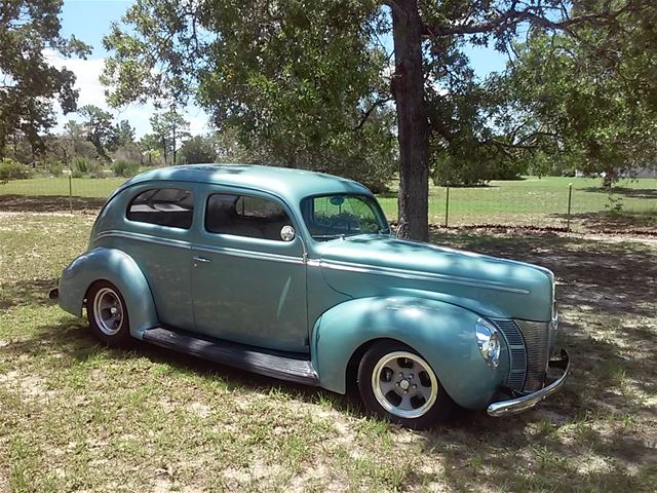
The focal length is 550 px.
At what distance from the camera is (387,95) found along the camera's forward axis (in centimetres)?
1024

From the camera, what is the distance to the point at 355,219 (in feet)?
15.7

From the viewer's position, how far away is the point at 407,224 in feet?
29.9

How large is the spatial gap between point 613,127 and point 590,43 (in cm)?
393

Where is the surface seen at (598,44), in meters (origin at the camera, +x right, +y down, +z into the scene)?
(4.76, -3.55, 9.74)

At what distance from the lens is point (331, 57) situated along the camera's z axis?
24.4 ft

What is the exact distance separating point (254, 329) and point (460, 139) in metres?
5.89

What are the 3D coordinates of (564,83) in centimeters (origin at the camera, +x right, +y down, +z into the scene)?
(413, -285, 970)

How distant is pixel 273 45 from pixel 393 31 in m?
2.02

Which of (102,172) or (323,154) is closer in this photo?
(323,154)

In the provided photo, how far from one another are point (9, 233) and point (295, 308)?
458 inches

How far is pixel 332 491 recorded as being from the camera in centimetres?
298

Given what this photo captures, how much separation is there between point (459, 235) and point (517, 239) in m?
1.38

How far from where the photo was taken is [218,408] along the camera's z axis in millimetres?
3982

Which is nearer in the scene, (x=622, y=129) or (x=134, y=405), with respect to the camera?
(x=134, y=405)

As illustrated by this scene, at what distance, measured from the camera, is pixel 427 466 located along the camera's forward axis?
3.24 m

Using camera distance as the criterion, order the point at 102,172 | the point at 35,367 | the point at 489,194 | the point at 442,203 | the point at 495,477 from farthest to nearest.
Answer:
the point at 102,172 > the point at 489,194 > the point at 442,203 > the point at 35,367 > the point at 495,477

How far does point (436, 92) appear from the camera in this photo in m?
9.56

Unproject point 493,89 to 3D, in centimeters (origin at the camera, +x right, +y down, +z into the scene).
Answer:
(281, -267, 945)

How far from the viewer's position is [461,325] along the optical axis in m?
3.49

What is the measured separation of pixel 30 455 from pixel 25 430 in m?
0.39

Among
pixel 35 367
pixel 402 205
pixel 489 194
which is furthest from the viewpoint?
pixel 489 194

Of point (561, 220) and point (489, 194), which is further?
point (489, 194)
